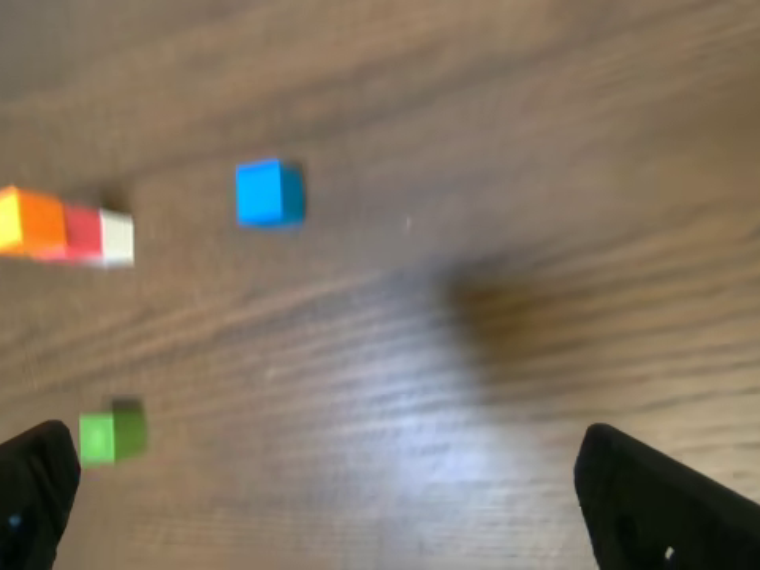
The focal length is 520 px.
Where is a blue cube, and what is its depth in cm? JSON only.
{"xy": [269, 181], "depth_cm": 26.7}
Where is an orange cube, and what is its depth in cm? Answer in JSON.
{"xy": [22, 214], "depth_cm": 26.3}
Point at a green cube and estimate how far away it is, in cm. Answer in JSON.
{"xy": [111, 437], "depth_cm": 29.6}
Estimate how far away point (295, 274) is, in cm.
28.7
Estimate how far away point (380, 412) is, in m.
0.26
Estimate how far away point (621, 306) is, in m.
0.23
